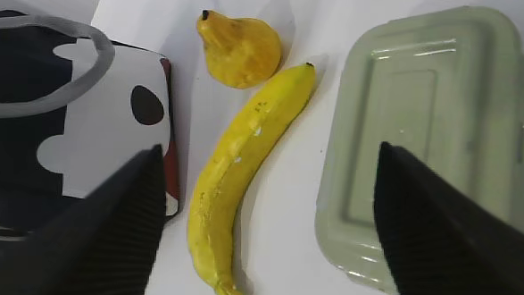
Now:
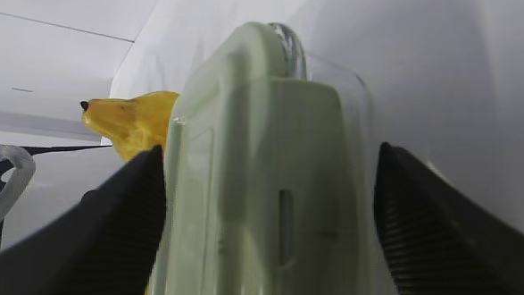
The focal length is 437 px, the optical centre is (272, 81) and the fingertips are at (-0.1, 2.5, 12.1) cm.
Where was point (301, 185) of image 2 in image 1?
out of view
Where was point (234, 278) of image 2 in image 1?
[477, 166]
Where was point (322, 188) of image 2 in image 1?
out of view
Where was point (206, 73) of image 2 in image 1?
[417, 28]
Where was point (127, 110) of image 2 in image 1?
[236, 28]
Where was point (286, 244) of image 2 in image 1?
[521, 152]
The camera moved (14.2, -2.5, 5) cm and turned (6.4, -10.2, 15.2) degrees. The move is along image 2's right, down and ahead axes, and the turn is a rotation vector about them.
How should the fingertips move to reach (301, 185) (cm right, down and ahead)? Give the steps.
In image 1: out of view, so can't triangulate
Estimated depth ≈ 12.1 cm
Right of the camera = (x − centre x) × depth / focal length = (301 − 272) × 12.1 / 437 = 0.8 cm
Down from the camera = (y − centre y) × depth / focal length = (185 − 81) × 12.1 / 437 = 2.9 cm
Offset = (right, down, depth) − fingertips = (0.8, 2.9, 12.1) − (-0.1, 2.5, 12.1) = (0.9, 0.4, 0.0) cm
Is that point where the fingertips would close? yes
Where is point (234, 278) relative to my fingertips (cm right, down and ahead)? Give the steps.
In image 1: (477, 166)
Lens distortion: small
Corrected for the turn = (477, 166) rotated by (-6.4, 10.2, -15.2) degrees = (612, 154)
Parallax in x = 612 − 234 = 378 px
Pixels from centre = 612 − 272 = 340 px
Depth = (focal length × move right − pixels from centre × move ahead) / parallax = (437 × 14.2 − 340 × 5) / 378 = (6205.4 − 1700) / 378 = 4505.4 / 378 = 11.9 cm
Right of the camera = (x − centre x) × depth / focal length = (234 − 272) × 11.9 / 437 = -1.0 cm
Down from the camera = (y − centre y) × depth / focal length = (278 − 81) × 11.9 / 437 = 5.4 cm
Offset = (right, down, depth) − fingertips = (-1.0, 5.4, 11.9) − (-0.1, 2.5, 12.1) = (-0.9, 2.9, -0.2) cm
Is that point where the fingertips would close? no
